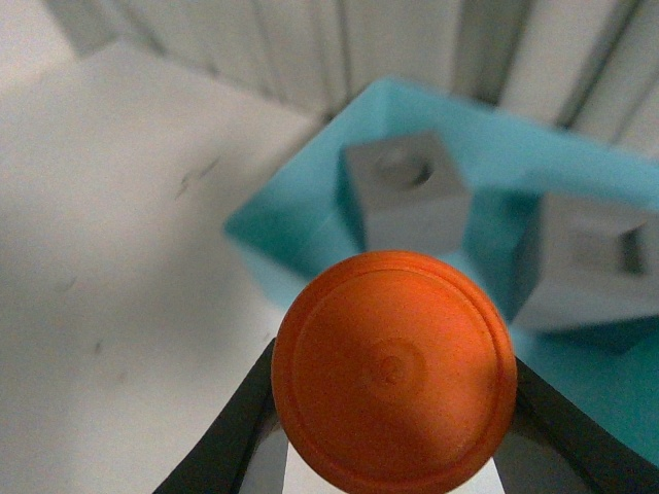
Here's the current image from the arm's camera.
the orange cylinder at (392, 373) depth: 7.5 centimetres
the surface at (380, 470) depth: 7.0 centimetres
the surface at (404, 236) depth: 34.9 centimetres
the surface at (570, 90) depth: 32.2 centimetres
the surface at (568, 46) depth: 29.6 centimetres
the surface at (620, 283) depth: 27.2 centimetres
